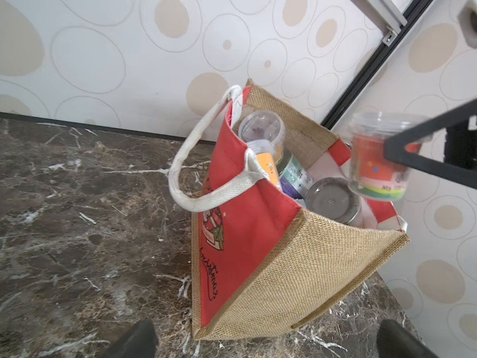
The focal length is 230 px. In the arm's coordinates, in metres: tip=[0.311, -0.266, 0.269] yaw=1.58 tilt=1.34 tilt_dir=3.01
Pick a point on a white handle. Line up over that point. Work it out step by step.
White handle: pixel (253, 173)
Spot straight below the gripper: below the picture
Error right in the picture ≈ 0.000 m
Error up in the picture ≈ 0.131 m
Picture right, in the arm's axes = (cos(yaw), sin(yaw)) = (cos(1.58), sin(1.58)) = (-0.009, 1.000)
Picture up, in the arm's axes = (-sin(yaw), cos(yaw)) = (-1.000, -0.009)
Move = error right · picture right + error up · picture up = 0.000 · (-0.009, 1.000) + 0.131 · (-1.000, -0.009) = (-0.131, -0.001) m
Target = tip + move = (0.311, -0.266) + (-0.131, -0.001) = (0.180, -0.267) m
Length of the move = √((-0.131)² + (-0.001)²) = 0.131 m
Already lined up (within 0.02 m)? 0.131 ≥ 0.02, so no
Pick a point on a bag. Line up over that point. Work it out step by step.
Bag: pixel (278, 261)
Spot straight below the gripper: below the picture
Error right in the picture ≈ 0.052 m
Error up in the picture ≈ 0.090 m
Picture right, in the arm's axes = (cos(yaw), sin(yaw)) = (cos(1.58), sin(1.58)) = (-0.009, 1.000)
Picture up, in the arm's axes = (-sin(yaw), cos(yaw)) = (-1.000, -0.009)
Move = error right · picture right + error up · picture up = 0.052 · (-0.009, 1.000) + 0.090 · (-1.000, -0.009) = (-0.090, 0.051) m
Target = tip + move = (0.311, -0.266) + (-0.090, 0.051) = (0.221, -0.215) m
Length of the move = √((-0.090)² + 0.051²) = 0.103 m
Already lined up (within 0.02 m)? 0.103 ≥ 0.02, so no
